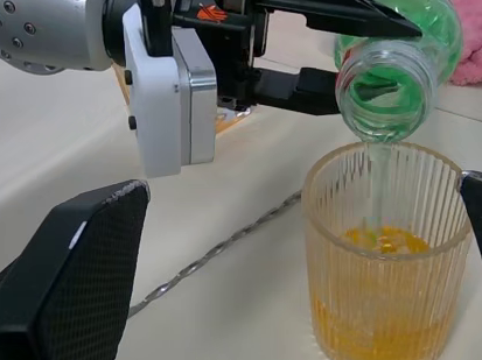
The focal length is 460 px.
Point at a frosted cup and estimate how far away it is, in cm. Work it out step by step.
Position in the image: (383, 306)
Opposite edges: (308, 267), (465, 256)
Size in the image = sqrt((465 - 308)^2 + (267 - 256)^2) = 157 px
True size: about 6.3 cm
Depth = focal length * true size / size in the image = 460 * 6.3 / 157 = 18.5 cm
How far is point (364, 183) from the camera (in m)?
0.215
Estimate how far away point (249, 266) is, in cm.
27.8
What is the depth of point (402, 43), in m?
0.191
